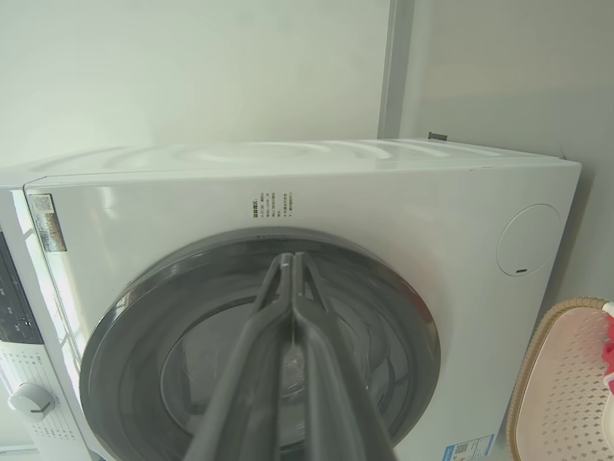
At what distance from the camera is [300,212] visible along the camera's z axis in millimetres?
403

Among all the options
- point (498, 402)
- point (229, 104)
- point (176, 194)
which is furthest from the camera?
point (229, 104)

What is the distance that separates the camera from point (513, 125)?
61.7 cm

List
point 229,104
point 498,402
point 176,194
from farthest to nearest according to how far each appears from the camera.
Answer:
1. point 229,104
2. point 498,402
3. point 176,194

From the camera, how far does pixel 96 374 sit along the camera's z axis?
1.272ft

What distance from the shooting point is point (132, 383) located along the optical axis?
411mm

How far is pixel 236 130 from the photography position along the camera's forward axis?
0.963 meters

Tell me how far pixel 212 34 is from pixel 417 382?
957 mm

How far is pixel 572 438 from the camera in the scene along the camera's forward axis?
0.410 meters

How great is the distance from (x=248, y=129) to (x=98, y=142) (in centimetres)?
42.2

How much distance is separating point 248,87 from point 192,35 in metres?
0.185

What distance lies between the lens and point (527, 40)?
1.909ft

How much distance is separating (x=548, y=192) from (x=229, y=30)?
849 mm

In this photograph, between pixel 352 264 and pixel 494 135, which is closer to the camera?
pixel 352 264

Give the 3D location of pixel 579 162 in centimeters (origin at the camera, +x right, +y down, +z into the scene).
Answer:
(39.1, -9.7, 45.6)

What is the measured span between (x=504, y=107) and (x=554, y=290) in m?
0.364

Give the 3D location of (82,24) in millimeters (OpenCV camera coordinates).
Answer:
(-572, -525, 821)

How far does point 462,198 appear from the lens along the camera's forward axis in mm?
435

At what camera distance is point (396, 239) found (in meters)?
0.433

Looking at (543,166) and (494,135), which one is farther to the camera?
(494,135)

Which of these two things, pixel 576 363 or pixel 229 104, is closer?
pixel 576 363

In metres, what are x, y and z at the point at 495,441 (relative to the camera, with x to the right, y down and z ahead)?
(0.378, 0.423, 0.595)

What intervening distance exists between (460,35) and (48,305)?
0.969m
